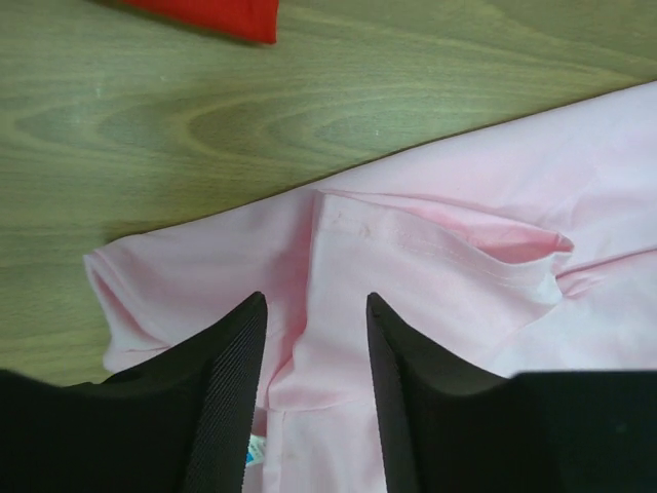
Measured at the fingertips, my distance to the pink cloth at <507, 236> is 129 millimeters.
